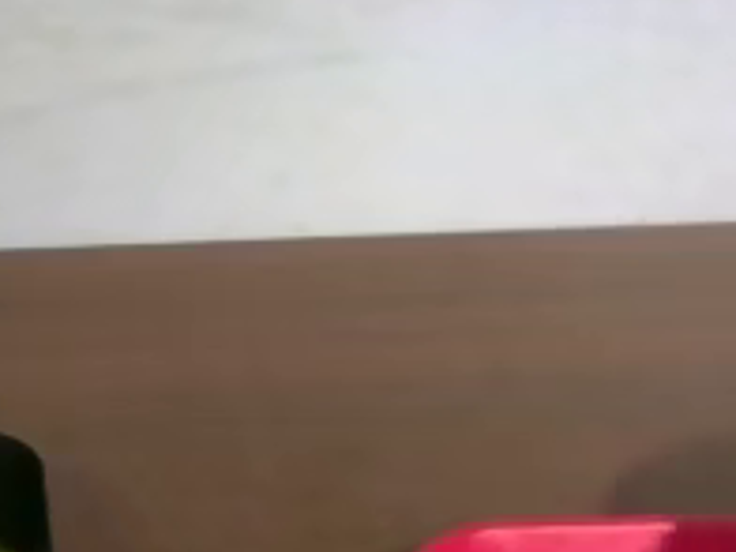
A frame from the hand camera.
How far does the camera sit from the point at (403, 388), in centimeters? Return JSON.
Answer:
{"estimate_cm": 51.0}
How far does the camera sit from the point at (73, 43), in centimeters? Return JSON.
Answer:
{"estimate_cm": 57.1}
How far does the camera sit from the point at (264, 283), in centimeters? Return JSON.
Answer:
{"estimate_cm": 59.0}
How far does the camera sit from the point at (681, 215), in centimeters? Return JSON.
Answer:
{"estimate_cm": 70.4}
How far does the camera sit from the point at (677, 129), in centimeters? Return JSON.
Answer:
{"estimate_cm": 68.1}
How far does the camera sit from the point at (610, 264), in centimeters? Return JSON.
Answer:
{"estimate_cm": 64.7}
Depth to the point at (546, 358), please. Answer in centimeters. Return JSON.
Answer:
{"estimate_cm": 54.7}
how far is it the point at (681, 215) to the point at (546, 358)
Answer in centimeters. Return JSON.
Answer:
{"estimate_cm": 19.1}
